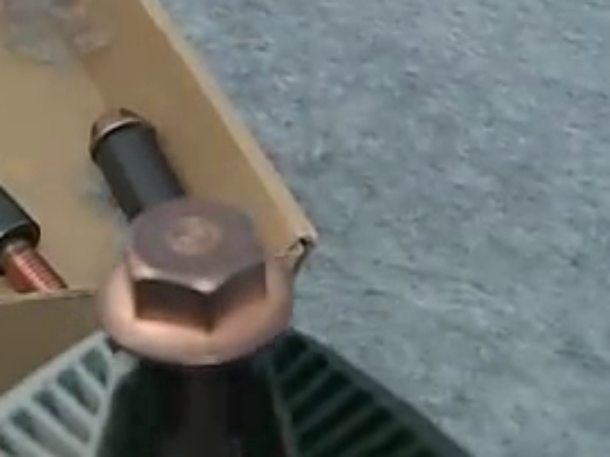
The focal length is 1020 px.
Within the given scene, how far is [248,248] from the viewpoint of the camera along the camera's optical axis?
4.60 inches

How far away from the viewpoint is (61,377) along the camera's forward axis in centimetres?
11.3

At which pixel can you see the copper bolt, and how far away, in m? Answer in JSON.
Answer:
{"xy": [196, 280], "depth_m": 0.111}

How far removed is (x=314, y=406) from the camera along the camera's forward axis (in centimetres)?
11.2

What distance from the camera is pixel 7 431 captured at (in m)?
0.10

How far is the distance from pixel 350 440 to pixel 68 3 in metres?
0.33

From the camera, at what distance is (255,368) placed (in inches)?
4.71

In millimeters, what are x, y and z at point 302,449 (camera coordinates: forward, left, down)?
(105, 0, 22)

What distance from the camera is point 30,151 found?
1.170 feet

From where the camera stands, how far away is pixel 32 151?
14.06 inches

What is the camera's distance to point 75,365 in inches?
4.51

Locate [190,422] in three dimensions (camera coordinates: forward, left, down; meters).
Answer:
(0.122, 0.014, 0.023)
